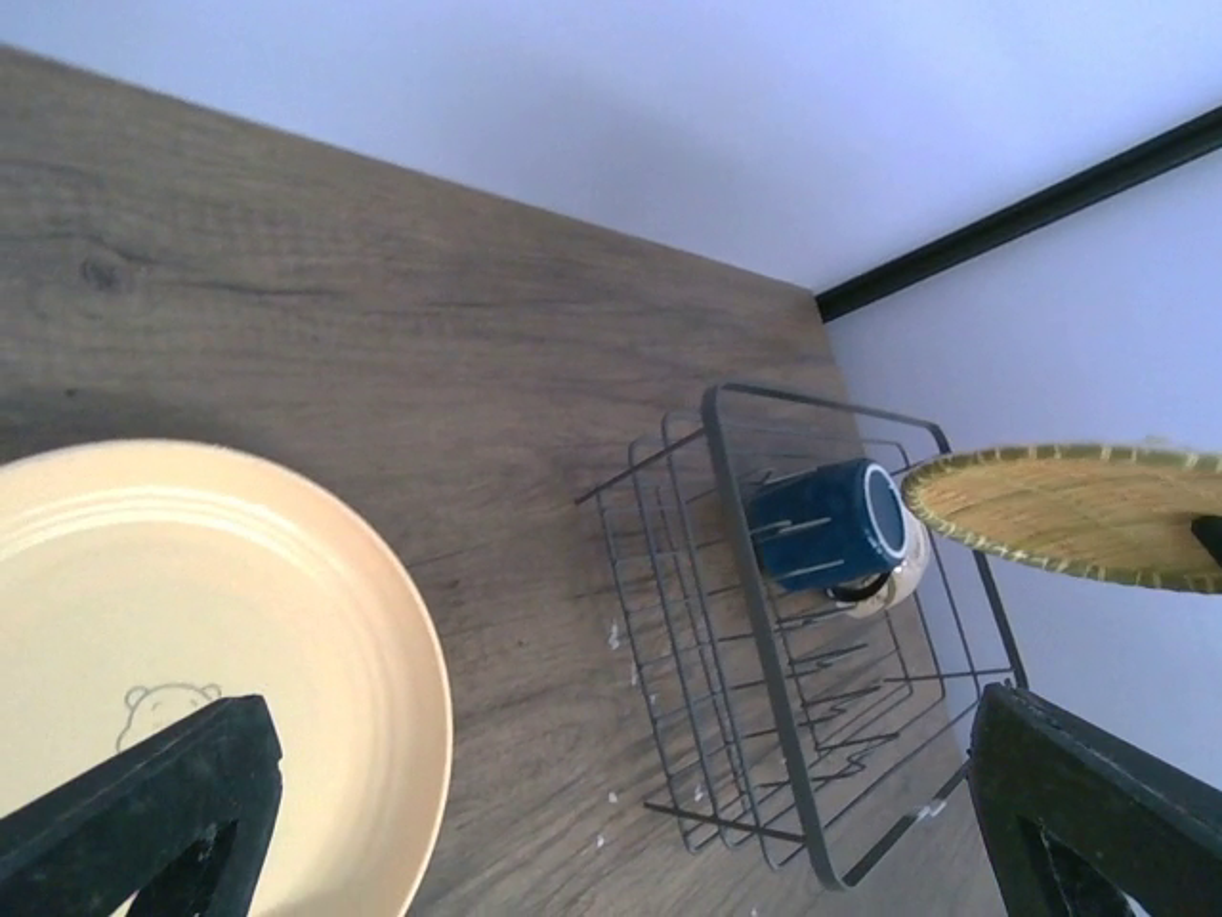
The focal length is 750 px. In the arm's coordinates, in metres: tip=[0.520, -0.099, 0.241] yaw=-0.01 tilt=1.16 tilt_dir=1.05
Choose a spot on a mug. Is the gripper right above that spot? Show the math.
Mug: pixel (829, 526)
Where the gripper would land: (79, 816)
Gap right in the picture ~ 0.371 m
Gap up in the picture ~ 0.192 m
Picture right, in the arm's axes = (cos(yaw), sin(yaw)) = (cos(-0.01), sin(-0.01)) = (1.000, -0.010)
Picture up, in the arm's axes = (-sin(yaw), cos(yaw)) = (0.010, 1.000)
Move = gap right * picture right + gap up * picture up = 0.371 * (1.000, -0.010) + 0.192 * (0.010, 1.000) = (0.373, 0.188) m
Goal = tip + move = (0.520, -0.099) + (0.373, 0.188) = (0.893, 0.089) m
Distance to move = sqrt(0.373**2 + 0.188**2) = 0.418 m
Lined up (within 0.02 m)? 0.418 >= 0.02, so no
